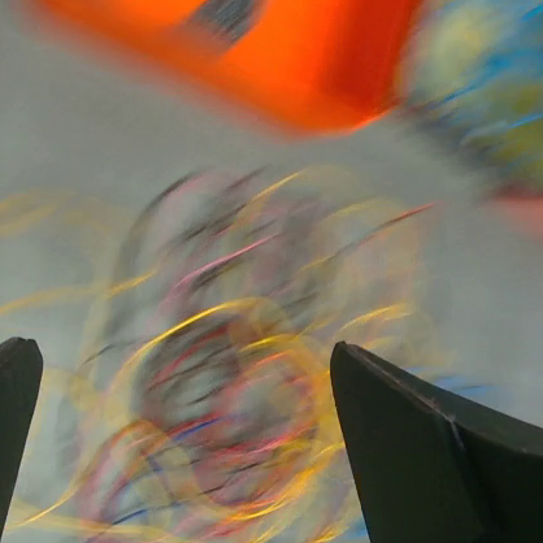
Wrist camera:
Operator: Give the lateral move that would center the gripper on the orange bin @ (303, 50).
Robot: 74 millimetres right.
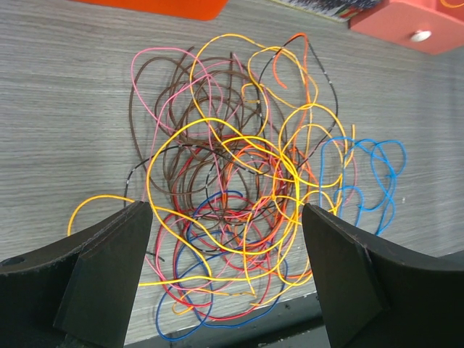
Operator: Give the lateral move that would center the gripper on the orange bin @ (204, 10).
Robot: 21 millimetres left.
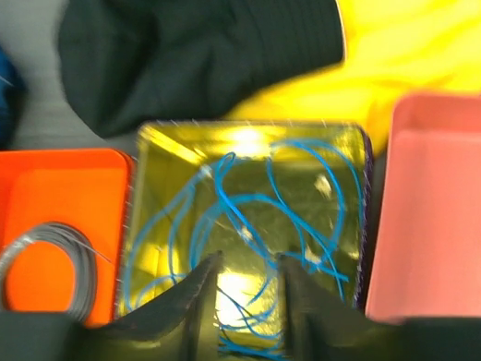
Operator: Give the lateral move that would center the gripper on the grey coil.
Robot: 188 millimetres left.
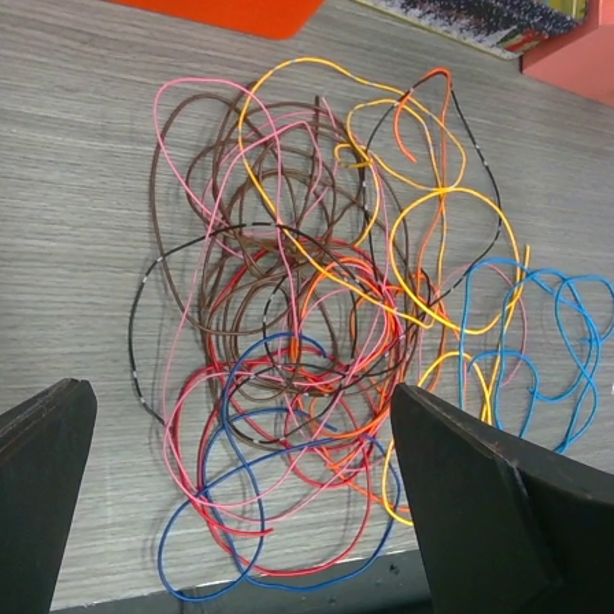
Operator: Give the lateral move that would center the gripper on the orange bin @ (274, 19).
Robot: 17 millimetres right.
